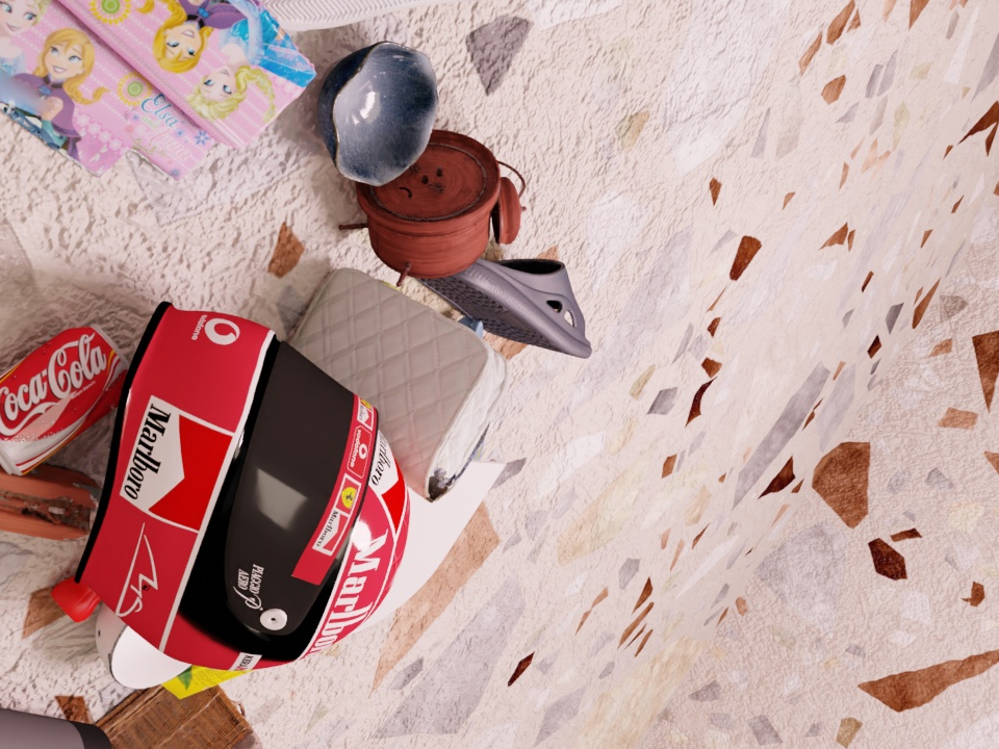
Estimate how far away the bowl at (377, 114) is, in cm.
73.4
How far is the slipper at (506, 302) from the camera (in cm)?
96.2
